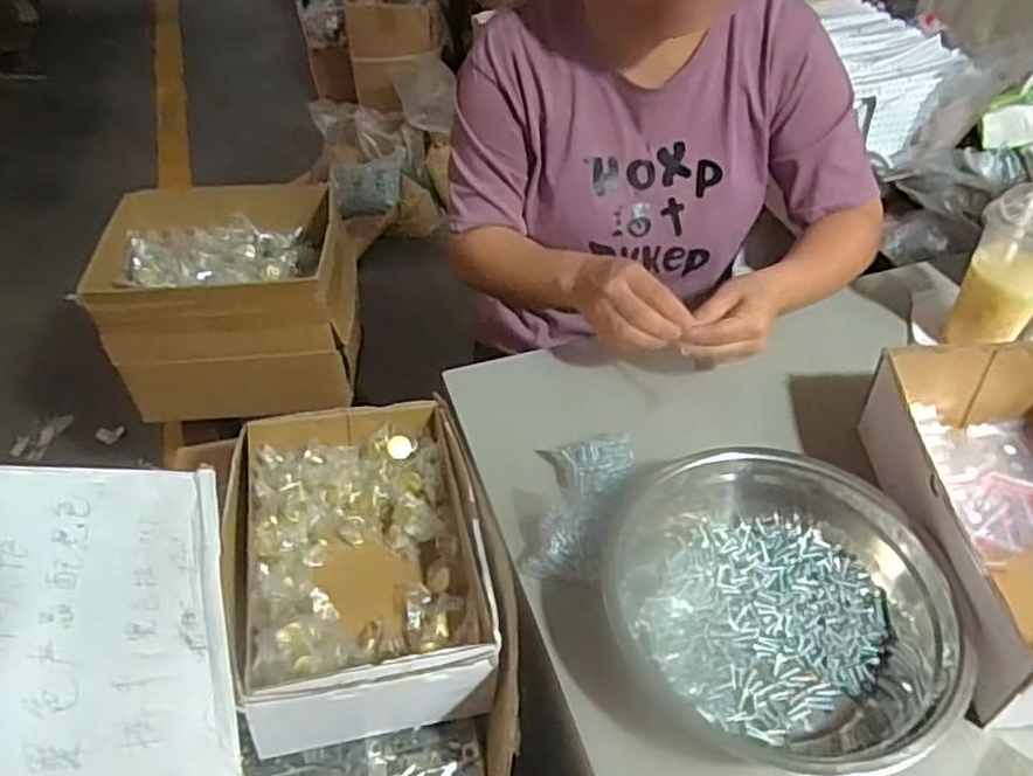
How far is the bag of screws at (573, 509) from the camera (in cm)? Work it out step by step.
Endpoints: (590, 437), (567, 580)
Actual span ≈ 12.6 cm
Apparent span = sqrt((590 - 567)^2 + (580 - 437)^2) = 145 px
Focal length ≈ 770 px
Depth = focal length * actual span / apparent span = 770 * 12.6 / 145 = 66.9 cm
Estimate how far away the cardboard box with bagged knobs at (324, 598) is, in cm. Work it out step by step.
Endpoints: (360, 409), (360, 740)
Actual span ≈ 30.3 cm
Apparent span = 740 - 409 = 331 px
Depth = focal length * actual span / apparent span = 770 * 30.3 / 331 = 70.5 cm
